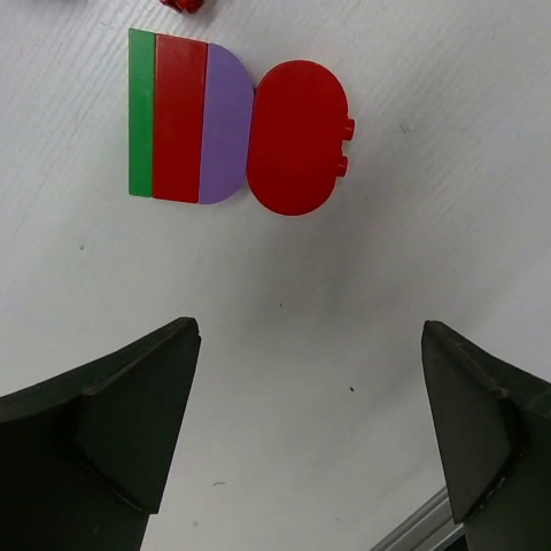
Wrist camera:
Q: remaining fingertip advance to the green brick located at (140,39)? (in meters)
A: 0.093 meters
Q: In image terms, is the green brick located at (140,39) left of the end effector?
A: Yes
